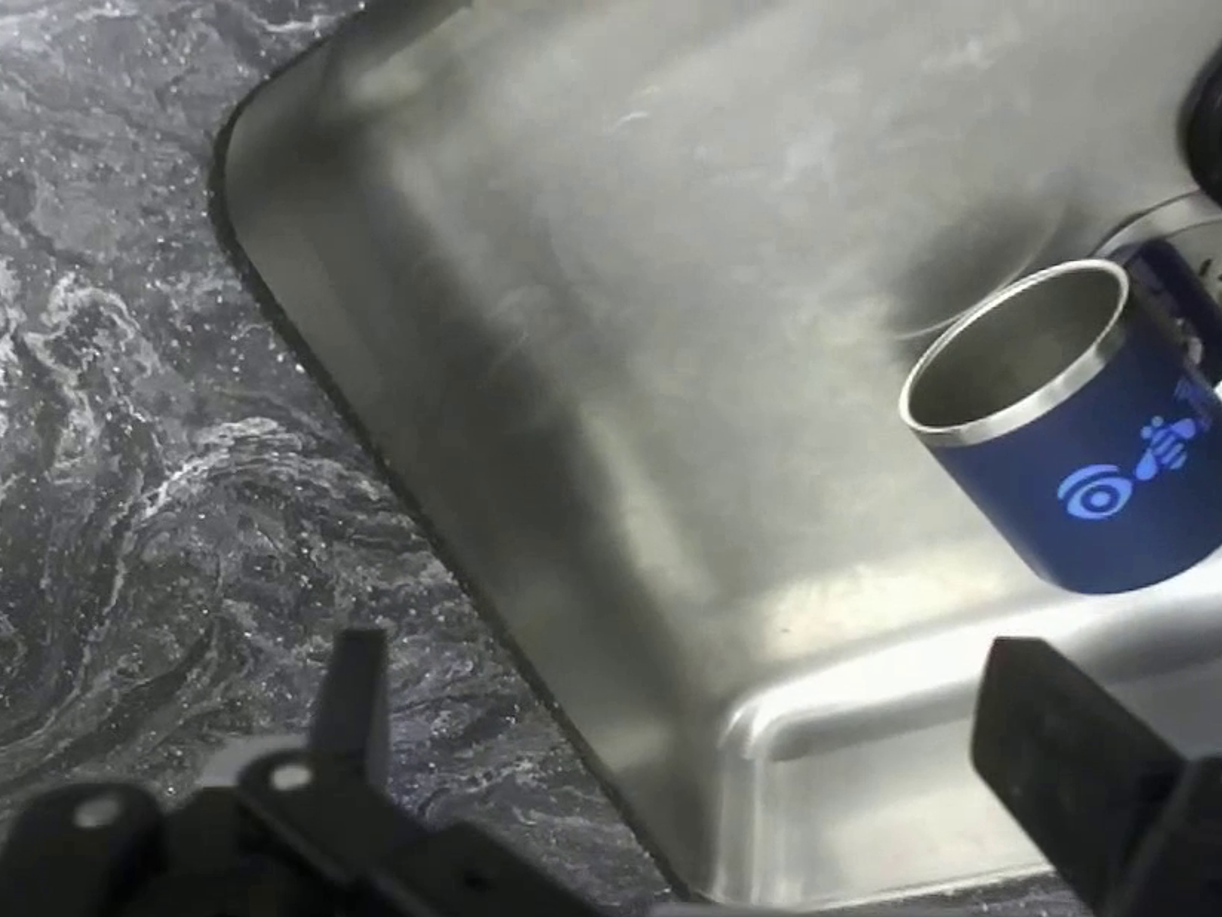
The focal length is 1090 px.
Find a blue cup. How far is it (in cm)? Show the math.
Position in the image: (1064, 413)
Endpoints: (1003, 289), (1212, 551)
Size in pixels = √((1212 − 1003)² + (551 − 289)²) = 335 px
True size ≈ 12.8 cm
Depth = focal length × true size ÷ size in pixels = 1090 × 12.8 ÷ 335 = 41.6 cm
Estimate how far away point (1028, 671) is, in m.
0.147
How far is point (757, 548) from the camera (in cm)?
54.0
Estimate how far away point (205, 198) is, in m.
0.349
